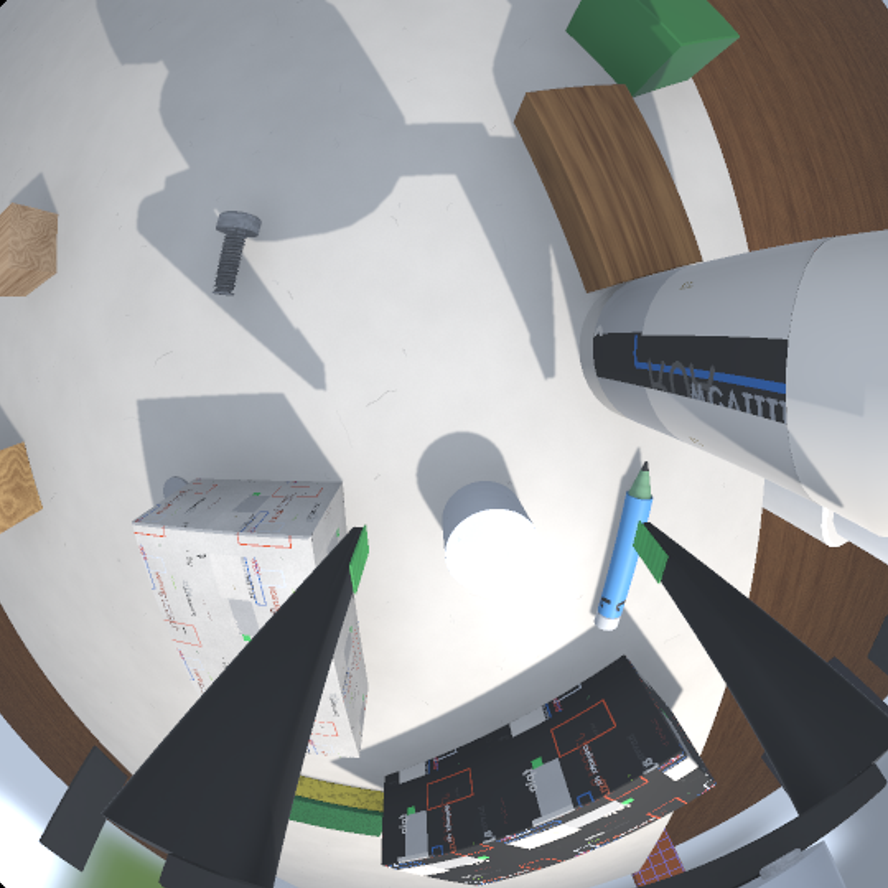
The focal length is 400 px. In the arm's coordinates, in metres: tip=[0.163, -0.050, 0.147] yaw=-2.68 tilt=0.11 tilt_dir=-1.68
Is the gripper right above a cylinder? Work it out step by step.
Cylinder: at (488, 537)
Where the gripper would land: (481, 476)
Error right in the image ≈ -0.001 m
Error up in the image ≈ -0.014 m
Image right, in the arm's axes = (cos(yaw), sin(yaw)) = (cos(-2.68), sin(-2.68)) = (-0.895, -0.445)
Image up, in the arm's axes = (-sin(yaw), cos(yaw)) = (0.445, -0.895)
Move = error right × image right + error up × image up = -0.001 × (-0.895, -0.445) + (-0.014) × (0.445, -0.895) = (-0.005, 0.013) m
Target = tip + move = (0.163, -0.050) + (-0.005, 0.013) = (0.158, -0.037) m
Distance to move = √((-0.005)² + 0.013²) = 0.014 m
Lined up (within 0.02 m)? 0.014 < 0.02, so yes
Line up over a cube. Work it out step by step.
Cube: at (648, 51)
Where the gripper would land: (481, 476)
Error right in the image ≈ 0.066 m
Error up in the image ≈ 0.196 m
Image right, in the arm's axes = (cos(yaw), sin(yaw)) = (cos(-2.68), sin(-2.68)) = (-0.895, -0.445)
Image up, in the arm's axes = (-sin(yaw), cos(yaw)) = (0.445, -0.895)
Move = error right × image right + error up × image up = 0.066 × (-0.895, -0.445) + 0.196 × (0.445, -0.895) = (0.028, -0.205) m
Target = tip + move = (0.163, -0.050) + (0.028, -0.205) = (0.191, -0.255) m
Distance to move = √(0.028² + (-0.205)²) = 0.207 m
Lined up before moving (within 0.02 m)? 0.207 ≥ 0.02, so no
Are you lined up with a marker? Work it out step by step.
Marker: at (625, 552)
Where the gripper would land: (481, 476)
Error right in the image ≈ 0.069 m
Error up in the image ≈ -0.037 m
Image right, in the arm's axes = (cos(yaw), sin(yaw)) = (cos(-2.68), sin(-2.68)) = (-0.895, -0.445)
Image up, in the arm's axes = (-sin(yaw), cos(yaw)) = (0.445, -0.895)
Move = error right × image right + error up × image up = 0.069 × (-0.895, -0.445) + (-0.037) × (0.445, -0.895) = (-0.078, 0.002) m
Target = tip + move = (0.163, -0.050) + (-0.078, 0.002) = (0.085, -0.048) m
Distance to move = √((-0.078)² + 0.002²) = 0.078 m
Lined up (within 0.02 m)? 0.078 ≥ 0.02, so no
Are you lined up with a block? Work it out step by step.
Block: at (607, 183)
Where the gripper would land: (481, 476)
Error right in the image ≈ 0.041 m
Error up in the image ≈ 0.121 m
Image right, in the arm's axes = (cos(yaw), sin(yaw)) = (cos(-2.68), sin(-2.68)) = (-0.895, -0.445)
Image up, in the arm's axes = (-sin(yaw), cos(yaw)) = (0.445, -0.895)
Move = error right × image right + error up × image up = 0.041 × (-0.895, -0.445) + 0.121 × (0.445, -0.895) = (0.017, -0.127) m
Target = tip + move = (0.163, -0.050) + (0.017, -0.127) = (0.180, -0.177) m
Distance to move = √(0.017² + (-0.127)²) = 0.128 m
Lined up (within 0.02 m)? 0.128 ≥ 0.02, so no
